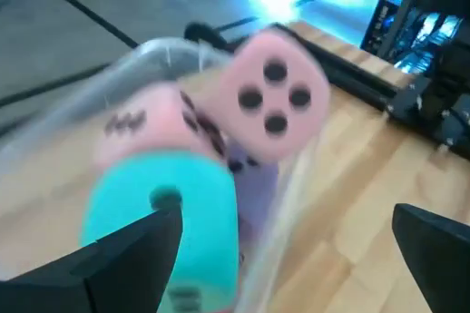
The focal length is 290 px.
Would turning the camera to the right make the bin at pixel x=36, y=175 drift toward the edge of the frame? yes
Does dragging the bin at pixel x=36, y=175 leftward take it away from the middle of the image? yes
